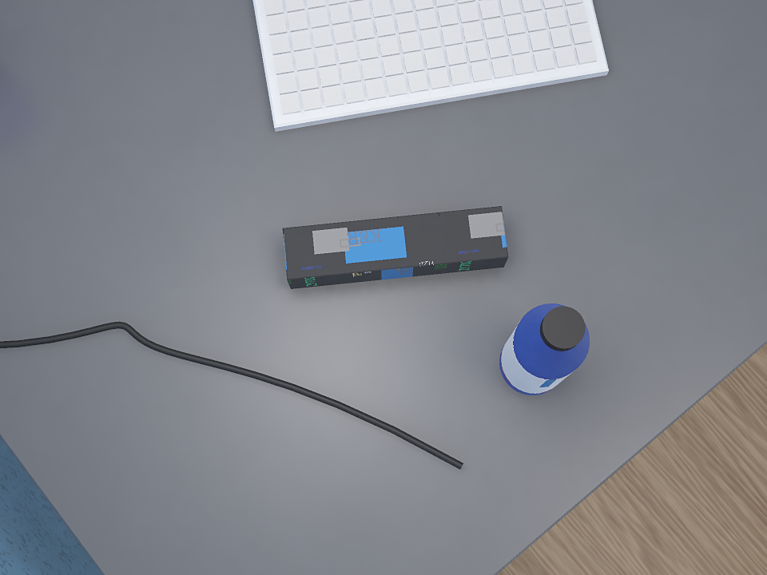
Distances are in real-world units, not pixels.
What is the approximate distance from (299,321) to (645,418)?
12.00 inches

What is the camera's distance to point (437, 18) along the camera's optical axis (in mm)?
1006

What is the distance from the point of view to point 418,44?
998 millimetres

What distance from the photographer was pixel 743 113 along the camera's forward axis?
100.2cm

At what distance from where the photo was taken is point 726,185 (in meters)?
0.988

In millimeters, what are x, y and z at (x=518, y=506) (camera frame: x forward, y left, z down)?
(931, -112, 182)

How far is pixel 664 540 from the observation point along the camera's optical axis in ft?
6.058

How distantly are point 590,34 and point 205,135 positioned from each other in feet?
1.160

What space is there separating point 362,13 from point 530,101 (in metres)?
0.169

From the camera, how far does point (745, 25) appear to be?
1019 millimetres

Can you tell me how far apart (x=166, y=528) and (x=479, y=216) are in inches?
14.46

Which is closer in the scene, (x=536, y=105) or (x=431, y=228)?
(x=431, y=228)

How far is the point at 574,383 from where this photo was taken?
37.48 inches

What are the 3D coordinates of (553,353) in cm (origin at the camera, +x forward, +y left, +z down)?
(80.3, -12.1, 4.7)

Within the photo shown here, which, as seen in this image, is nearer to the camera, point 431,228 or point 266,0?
point 431,228

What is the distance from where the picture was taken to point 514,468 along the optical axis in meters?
0.937
